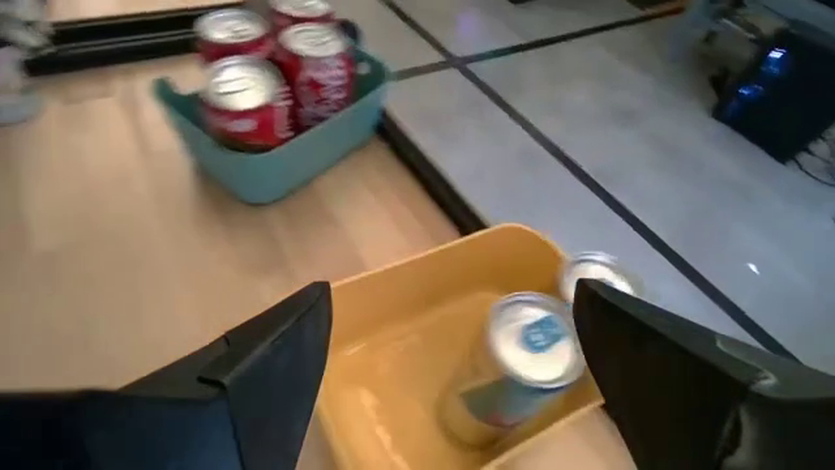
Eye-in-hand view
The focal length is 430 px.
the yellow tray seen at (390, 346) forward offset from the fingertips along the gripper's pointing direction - 7.6 inches
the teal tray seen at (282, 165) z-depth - 14.5 inches
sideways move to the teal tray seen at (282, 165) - left: 5.0 inches
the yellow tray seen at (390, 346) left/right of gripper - left
